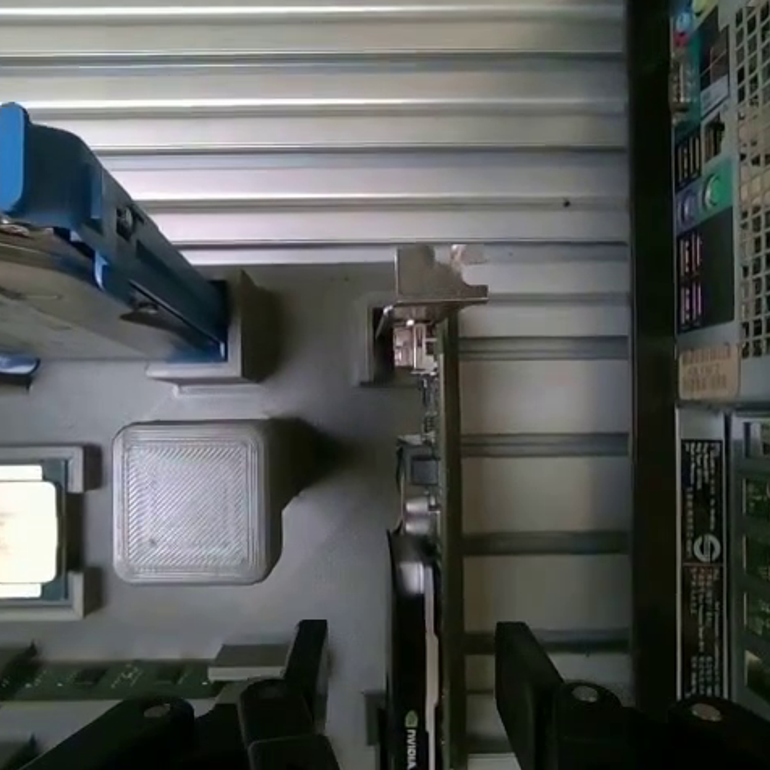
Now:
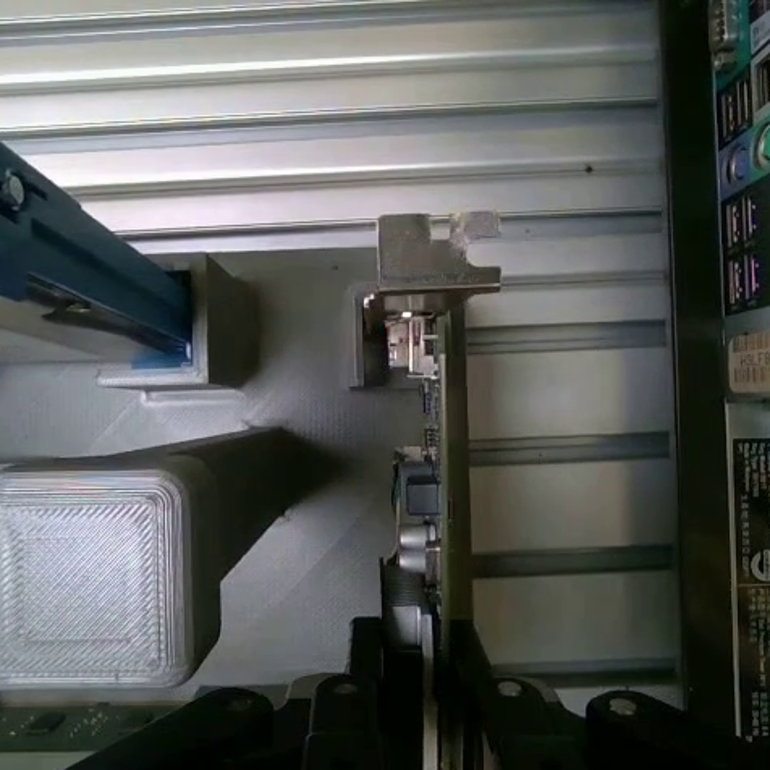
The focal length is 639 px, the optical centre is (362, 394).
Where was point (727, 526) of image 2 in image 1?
[675, 512]
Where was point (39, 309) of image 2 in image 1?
[123, 310]
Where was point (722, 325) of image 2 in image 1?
[674, 342]
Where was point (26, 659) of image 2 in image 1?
[149, 558]
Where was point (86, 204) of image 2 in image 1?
hidden
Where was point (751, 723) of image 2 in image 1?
[690, 683]
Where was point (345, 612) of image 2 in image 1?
[350, 582]
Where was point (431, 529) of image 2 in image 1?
[431, 498]
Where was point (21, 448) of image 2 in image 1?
[63, 432]
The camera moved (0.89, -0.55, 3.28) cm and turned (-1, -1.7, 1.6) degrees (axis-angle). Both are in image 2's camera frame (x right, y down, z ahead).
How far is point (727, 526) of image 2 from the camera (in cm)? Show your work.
Match in image 1: (675, 512)
Lens distortion: small
With the camera's turn undone = (675, 512) rotated by (1, 1.7, -1.6) degrees = (701, 493)
Disparity in y = 493 - 526 = -33 px
Pixels from centre = 493 - 394 = 99 px
Depth = (focal length * move down - pixels from centre * move ahead) / disparity = (639 * (-0.55) - 99 * 3.28) / (-33) = (-351.45 - 324.72) / (-33) = -676.17 / (-33) = 20.5 cm
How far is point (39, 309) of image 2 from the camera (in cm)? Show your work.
Match in image 1: (123, 310)
Lens distortion: small
With the camera's turn undone = (123, 310) rotated by (1, 1.7, -1.6) degrees = (141, 306)
Disparity in x = 141 - 39 = 102 px
Pixels from centre = 141 - 362 = -221 px
Depth = (focal length * move right - pixels from centre * move ahead) / disparity = (639 * 0.89 - (-221) * 3.28) / 102 = (568.71 - (-724.88)) / 102 = 1293.59 / 102 = 12.7 cm
